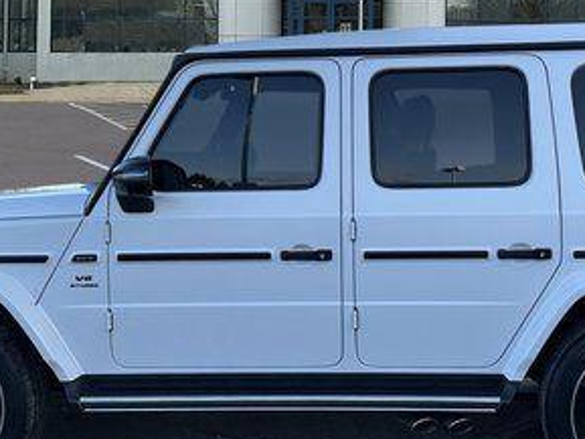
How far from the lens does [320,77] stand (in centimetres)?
448

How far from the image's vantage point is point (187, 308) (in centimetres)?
446

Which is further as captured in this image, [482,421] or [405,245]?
[482,421]

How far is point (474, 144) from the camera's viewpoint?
4.40 m

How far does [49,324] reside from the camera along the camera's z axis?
4519 millimetres

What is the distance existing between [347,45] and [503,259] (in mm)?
1090

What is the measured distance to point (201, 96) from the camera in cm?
450

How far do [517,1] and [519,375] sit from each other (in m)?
37.0

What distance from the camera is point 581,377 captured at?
4297 mm

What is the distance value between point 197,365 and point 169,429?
109cm

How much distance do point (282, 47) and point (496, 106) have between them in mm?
927

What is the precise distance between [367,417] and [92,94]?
3143 cm

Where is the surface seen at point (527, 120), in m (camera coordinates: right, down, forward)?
(0.96, -0.40, 4.35)

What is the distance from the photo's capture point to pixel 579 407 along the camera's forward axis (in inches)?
170

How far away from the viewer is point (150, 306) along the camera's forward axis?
14.7 ft

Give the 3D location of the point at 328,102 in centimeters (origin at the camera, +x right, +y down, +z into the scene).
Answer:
(15, -49, 445)

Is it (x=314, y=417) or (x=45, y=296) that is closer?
(x=45, y=296)

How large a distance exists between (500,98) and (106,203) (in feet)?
5.53

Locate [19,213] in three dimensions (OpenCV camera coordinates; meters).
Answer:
(-1.14, -0.03, 4.58)

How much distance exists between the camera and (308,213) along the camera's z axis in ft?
14.4
